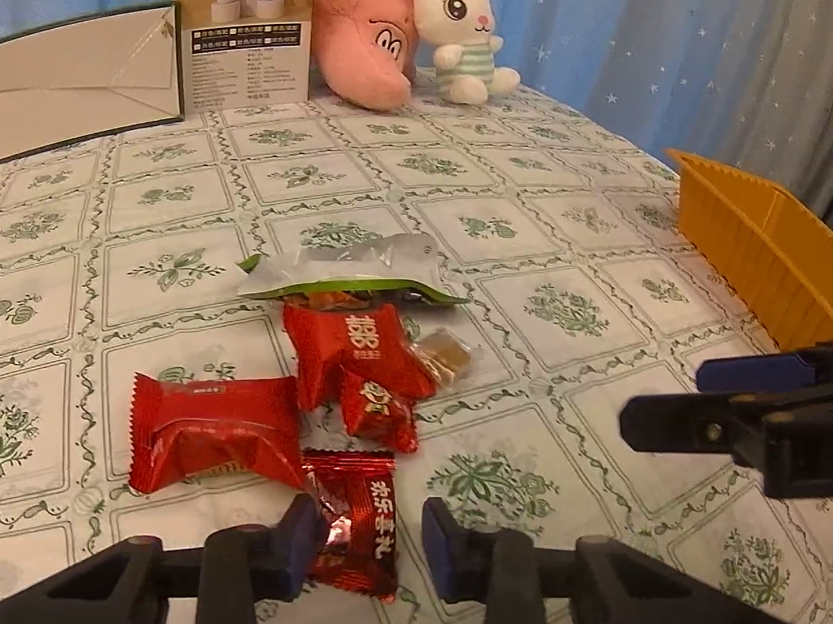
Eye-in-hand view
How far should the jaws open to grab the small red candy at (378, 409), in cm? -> 1.9 cm
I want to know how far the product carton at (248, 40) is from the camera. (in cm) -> 38.9 cm
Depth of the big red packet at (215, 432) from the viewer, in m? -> 0.158 m
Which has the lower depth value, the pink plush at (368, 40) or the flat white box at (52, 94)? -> the flat white box
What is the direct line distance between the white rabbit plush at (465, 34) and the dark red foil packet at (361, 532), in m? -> 0.525 m
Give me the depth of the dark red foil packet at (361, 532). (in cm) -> 15.2 cm
